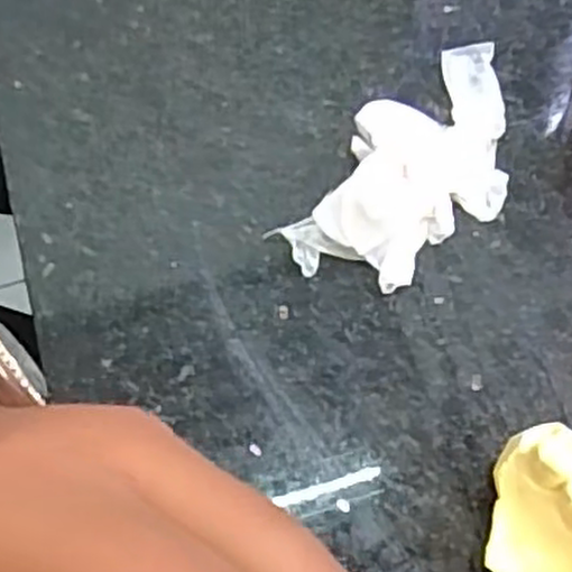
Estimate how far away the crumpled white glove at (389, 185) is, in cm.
20.9
